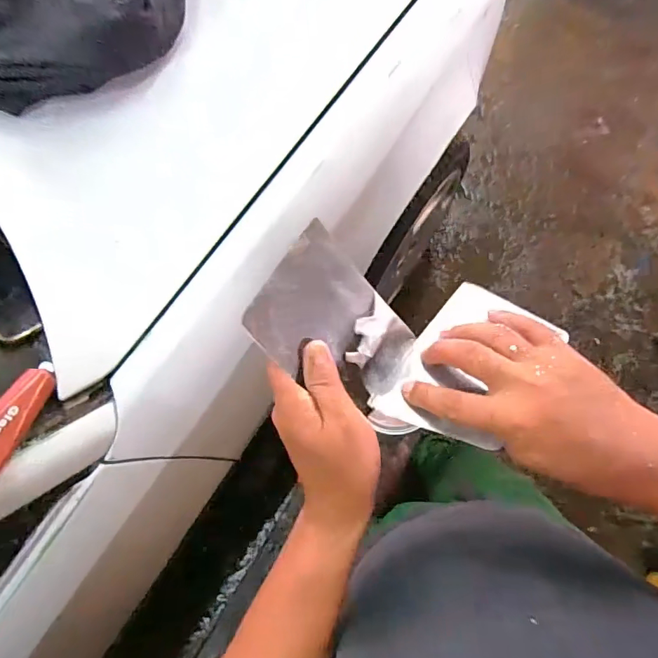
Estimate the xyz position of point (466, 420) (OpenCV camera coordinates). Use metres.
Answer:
(0.092, 0.061, 0.314)

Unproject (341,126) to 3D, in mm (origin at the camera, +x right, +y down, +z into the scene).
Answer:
(19, -306, 714)

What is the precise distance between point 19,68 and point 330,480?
676 mm

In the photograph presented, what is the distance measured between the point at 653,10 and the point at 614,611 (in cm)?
234.2

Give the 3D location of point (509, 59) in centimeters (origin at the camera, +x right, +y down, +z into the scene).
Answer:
(62.2, -92.7, 162.5)

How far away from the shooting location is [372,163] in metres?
0.76

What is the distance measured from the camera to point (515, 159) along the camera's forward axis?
63.18 inches

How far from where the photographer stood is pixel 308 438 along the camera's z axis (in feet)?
1.02

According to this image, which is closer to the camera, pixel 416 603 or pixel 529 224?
pixel 416 603

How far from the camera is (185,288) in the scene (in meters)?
0.62

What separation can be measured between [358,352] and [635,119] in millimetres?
1703

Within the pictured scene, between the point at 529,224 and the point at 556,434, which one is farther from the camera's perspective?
the point at 529,224

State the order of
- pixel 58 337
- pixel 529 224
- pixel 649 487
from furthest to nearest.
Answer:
pixel 529 224 → pixel 58 337 → pixel 649 487

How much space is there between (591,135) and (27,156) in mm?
1689

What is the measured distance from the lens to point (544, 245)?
4.974 feet

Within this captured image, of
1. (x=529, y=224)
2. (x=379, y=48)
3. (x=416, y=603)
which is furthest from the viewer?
(x=529, y=224)

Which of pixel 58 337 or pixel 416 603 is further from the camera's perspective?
pixel 58 337

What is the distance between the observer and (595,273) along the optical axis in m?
1.55

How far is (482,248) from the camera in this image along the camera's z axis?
5.113ft

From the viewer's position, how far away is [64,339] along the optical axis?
0.56 metres

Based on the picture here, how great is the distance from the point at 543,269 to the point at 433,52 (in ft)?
3.01

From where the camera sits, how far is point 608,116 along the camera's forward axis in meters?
1.58

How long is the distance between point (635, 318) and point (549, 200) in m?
0.47
